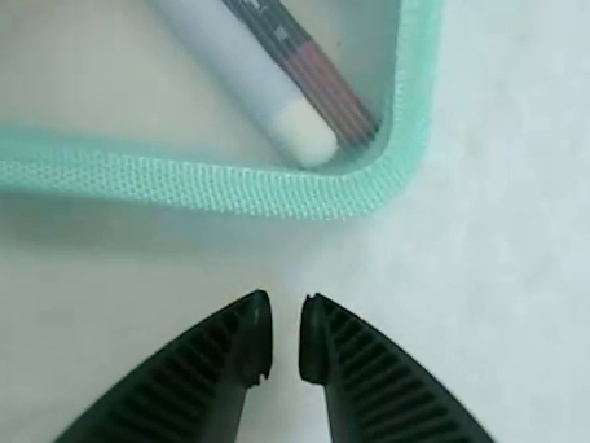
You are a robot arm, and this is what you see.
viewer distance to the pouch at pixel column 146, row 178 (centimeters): 15
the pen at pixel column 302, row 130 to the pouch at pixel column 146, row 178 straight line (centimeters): 4
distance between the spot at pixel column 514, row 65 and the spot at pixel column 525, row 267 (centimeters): 6
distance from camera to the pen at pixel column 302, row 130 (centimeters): 16
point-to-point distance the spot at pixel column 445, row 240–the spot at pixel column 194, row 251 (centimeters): 7
